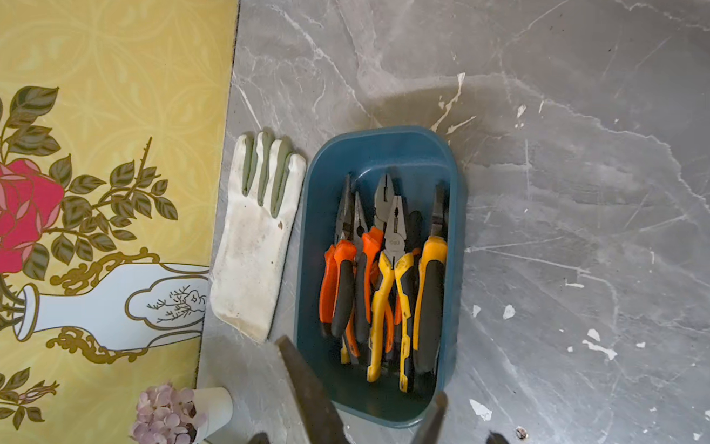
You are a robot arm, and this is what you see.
The spot at pixel (661, 168) appears at a camera distance of 26.7 cm.
The blue box @ (400, 145) appears at a camera distance of 35.2 cm.
Comparing the spot at pixel (307, 35) and the spot at pixel (674, 406), the smaller distance from the camera belongs to the spot at pixel (674, 406).
The z-distance from the camera to the spot at pixel (221, 337) is 53.7 cm.
The camera sees the spot at pixel (656, 417) at a depth of 25.0 cm.
Between the spot at pixel (400, 29) and the spot at pixel (622, 340), the greater distance from the camera belongs to the spot at pixel (400, 29).
In the real scene, the blue box @ (400, 145) and the spot at pixel (674, 406) are separated by 28.7 cm, point to point.
